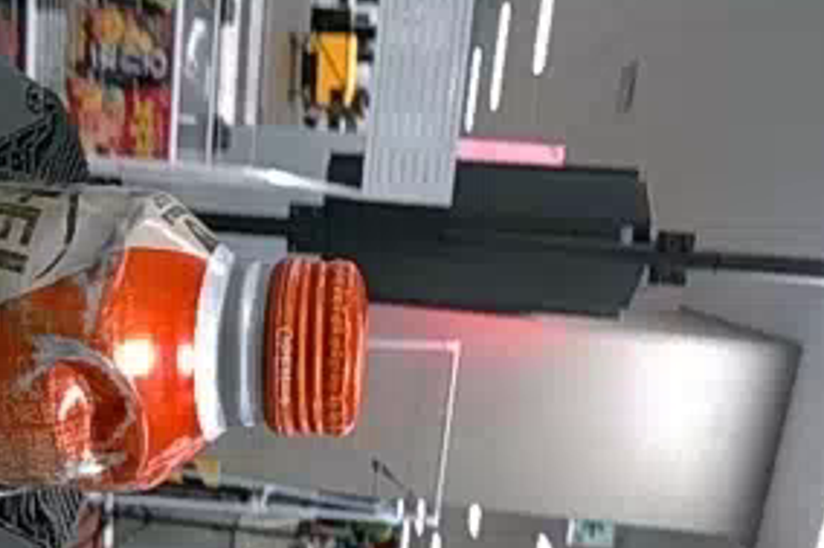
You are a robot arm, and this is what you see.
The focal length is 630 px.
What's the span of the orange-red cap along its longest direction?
3.7 cm.

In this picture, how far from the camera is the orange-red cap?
12.7 cm.

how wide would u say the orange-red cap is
2.1 cm.

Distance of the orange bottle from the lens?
11.1 cm.

